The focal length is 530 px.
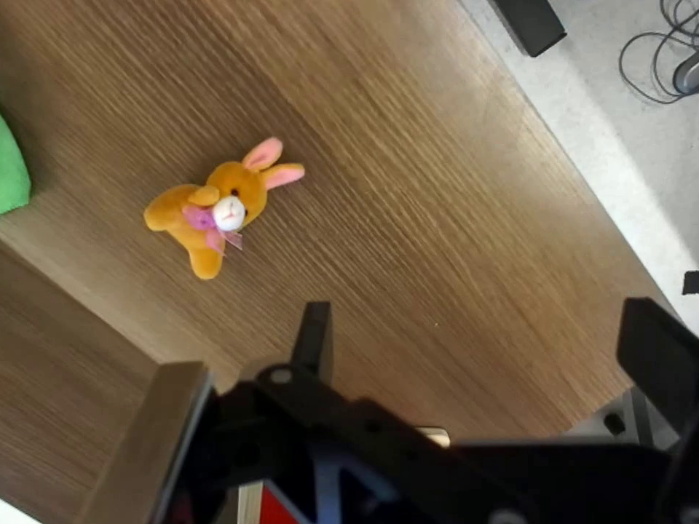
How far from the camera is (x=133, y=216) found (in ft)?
1.085

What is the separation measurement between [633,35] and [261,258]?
0.957 meters

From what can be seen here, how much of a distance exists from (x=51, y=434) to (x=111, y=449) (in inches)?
1.57

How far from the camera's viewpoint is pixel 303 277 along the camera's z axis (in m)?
0.347

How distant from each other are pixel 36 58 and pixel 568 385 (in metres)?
0.392

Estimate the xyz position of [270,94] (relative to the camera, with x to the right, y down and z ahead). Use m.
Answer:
(-0.044, -0.095, 0.308)

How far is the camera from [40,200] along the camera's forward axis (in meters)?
0.326

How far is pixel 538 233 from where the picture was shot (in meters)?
0.340

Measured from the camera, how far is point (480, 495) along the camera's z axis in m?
0.070

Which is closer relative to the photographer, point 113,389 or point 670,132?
point 113,389

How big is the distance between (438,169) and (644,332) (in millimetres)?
199

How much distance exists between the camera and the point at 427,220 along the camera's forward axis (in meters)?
0.335

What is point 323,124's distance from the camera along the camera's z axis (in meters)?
0.313

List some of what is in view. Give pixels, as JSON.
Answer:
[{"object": "drawer", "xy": [276, 509]}]

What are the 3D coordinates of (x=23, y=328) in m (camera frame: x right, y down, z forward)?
(-0.205, 0.042, 0.354)

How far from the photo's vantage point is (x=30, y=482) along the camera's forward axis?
396mm

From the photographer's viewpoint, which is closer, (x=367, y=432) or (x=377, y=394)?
(x=367, y=432)
